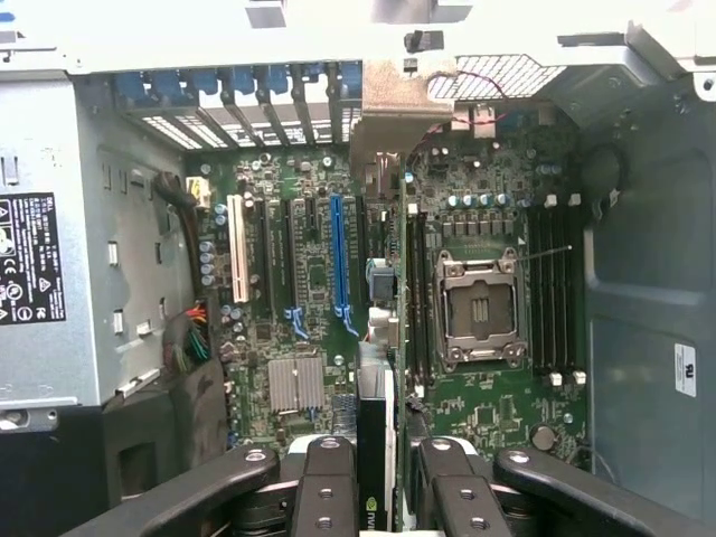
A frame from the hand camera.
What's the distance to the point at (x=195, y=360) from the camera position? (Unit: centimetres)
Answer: 32.4 cm, roughly.
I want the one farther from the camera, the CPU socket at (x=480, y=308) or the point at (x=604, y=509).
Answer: It would be the CPU socket at (x=480, y=308).
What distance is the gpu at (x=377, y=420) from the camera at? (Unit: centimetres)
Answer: I'd estimate 12.3 cm.
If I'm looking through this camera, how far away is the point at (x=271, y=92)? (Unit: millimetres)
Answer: The point at (x=271, y=92) sits about 251 mm away.
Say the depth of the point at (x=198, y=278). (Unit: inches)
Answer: 14.2 in or so.
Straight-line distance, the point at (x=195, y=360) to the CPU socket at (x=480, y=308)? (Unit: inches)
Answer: Roughly 9.1 in.
